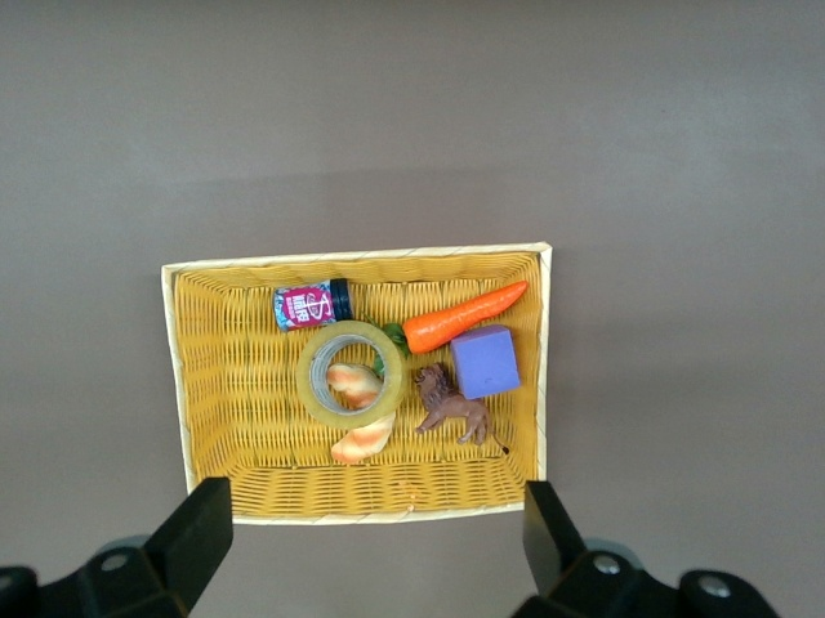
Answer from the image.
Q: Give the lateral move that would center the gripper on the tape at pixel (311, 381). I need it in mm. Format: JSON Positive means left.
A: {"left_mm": 94}
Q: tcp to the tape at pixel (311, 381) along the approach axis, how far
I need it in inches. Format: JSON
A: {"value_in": 13.8}
